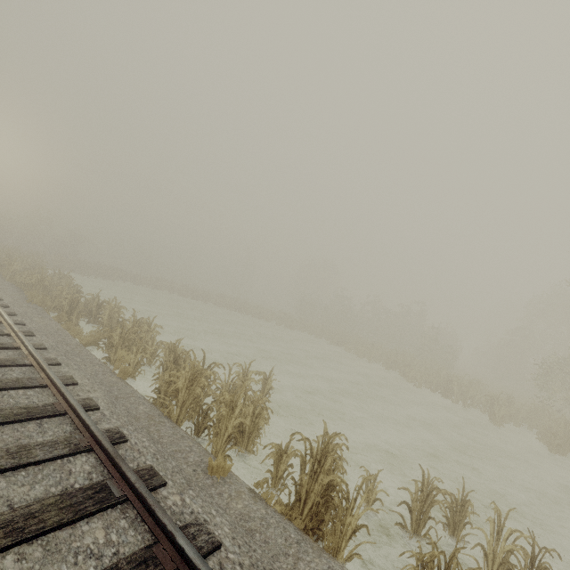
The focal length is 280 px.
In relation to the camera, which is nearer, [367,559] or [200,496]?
[200,496]

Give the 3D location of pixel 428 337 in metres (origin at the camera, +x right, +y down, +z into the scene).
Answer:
(14.73, 5.34, 29.19)

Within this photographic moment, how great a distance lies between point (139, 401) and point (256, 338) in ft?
62.7

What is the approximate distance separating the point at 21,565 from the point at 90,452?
177cm

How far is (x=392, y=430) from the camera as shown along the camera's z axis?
1169cm

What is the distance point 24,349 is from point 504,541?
10.9 metres

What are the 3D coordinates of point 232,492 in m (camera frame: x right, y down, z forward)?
(-0.83, 3.32, 4.55)

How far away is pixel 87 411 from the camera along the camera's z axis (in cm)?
541

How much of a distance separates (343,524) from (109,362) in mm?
8661

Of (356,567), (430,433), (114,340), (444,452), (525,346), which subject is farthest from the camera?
(525,346)

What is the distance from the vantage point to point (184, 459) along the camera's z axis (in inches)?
198

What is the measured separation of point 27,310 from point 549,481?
833 inches

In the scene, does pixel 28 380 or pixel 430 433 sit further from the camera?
pixel 430 433

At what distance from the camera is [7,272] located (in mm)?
17672

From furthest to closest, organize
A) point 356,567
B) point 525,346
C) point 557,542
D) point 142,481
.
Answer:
point 525,346
point 557,542
point 356,567
point 142,481

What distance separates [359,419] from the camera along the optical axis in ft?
39.3

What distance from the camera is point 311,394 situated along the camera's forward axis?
13.8 m

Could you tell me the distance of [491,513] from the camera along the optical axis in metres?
7.61

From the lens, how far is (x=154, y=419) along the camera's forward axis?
6039mm

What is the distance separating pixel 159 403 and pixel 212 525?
4.44 m

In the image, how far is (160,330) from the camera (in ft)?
62.3

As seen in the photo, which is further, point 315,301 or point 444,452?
point 315,301
